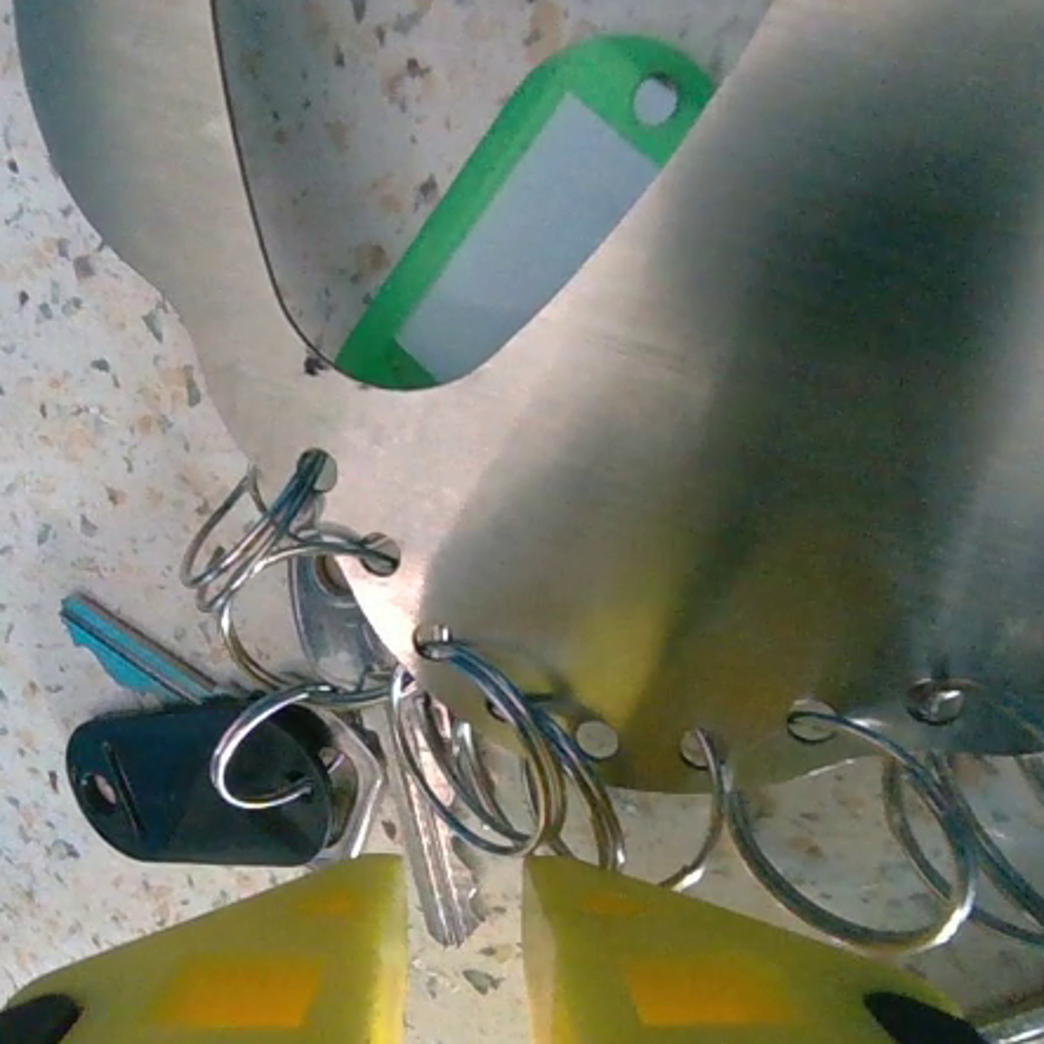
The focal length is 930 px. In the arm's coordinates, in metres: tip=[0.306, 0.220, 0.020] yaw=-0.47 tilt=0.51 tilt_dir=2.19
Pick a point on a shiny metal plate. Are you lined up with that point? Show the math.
Shiny metal plate: at (842, 437)
Where the gripper would land: (498, 860)
Error right in the picture ≈ 0.032 m
Error up in the picture ≈ 0.048 m
Picture right, in the arm's axes = (cos(yaw), sin(yaw)) = (cos(-0.47), sin(-0.47)) = (0.892, -0.453)
Picture up, in the arm's axes = (-sin(yaw), cos(yaw)) = (0.453, 0.892)
Move = error right · picture right + error up · picture up = 0.032 · (0.892, -0.453) + 0.048 · (0.453, 0.892) = (0.050, 0.028) m
Goal = tip + move = (0.306, 0.220) + (0.050, 0.028) = (0.356, 0.248) m
Length of the move = √(0.050² + 0.028²) = 0.057 m
Lined up (within 0.02 m)? 0.057 ≥ 0.02, so no
